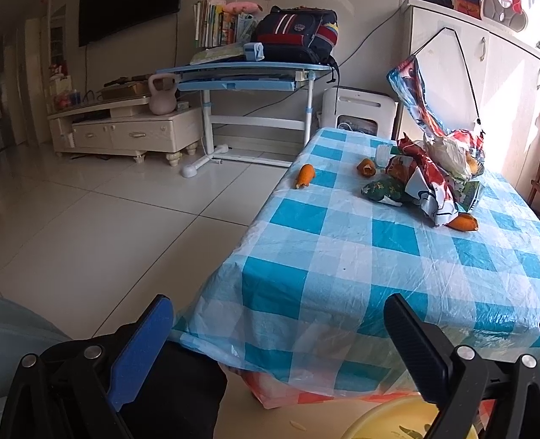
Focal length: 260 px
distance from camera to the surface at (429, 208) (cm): 27.7
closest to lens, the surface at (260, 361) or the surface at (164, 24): surface at (260, 361)
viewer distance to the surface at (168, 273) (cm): 79.5
